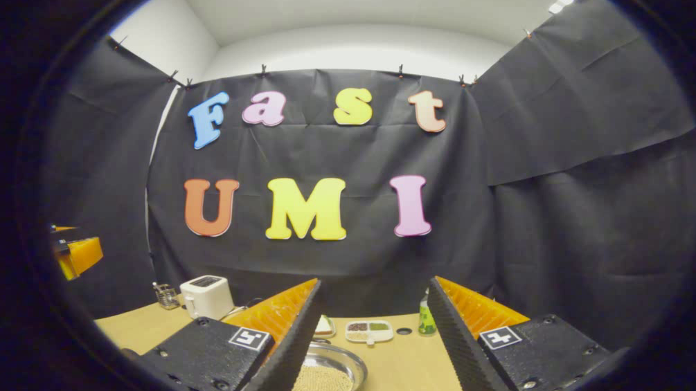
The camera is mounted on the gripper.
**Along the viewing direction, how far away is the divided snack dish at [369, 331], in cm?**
roughly 64.4 cm

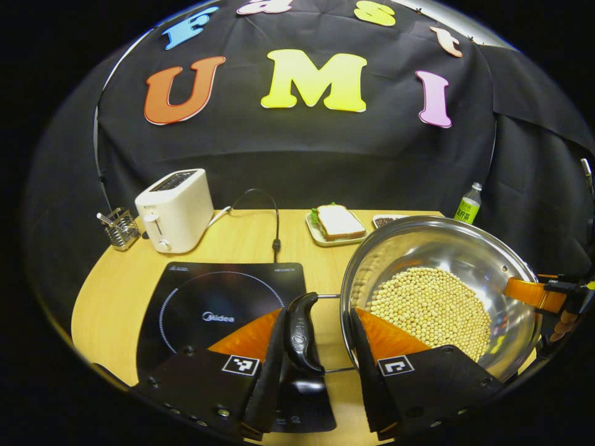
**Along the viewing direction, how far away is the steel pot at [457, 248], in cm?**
roughly 20.7 cm

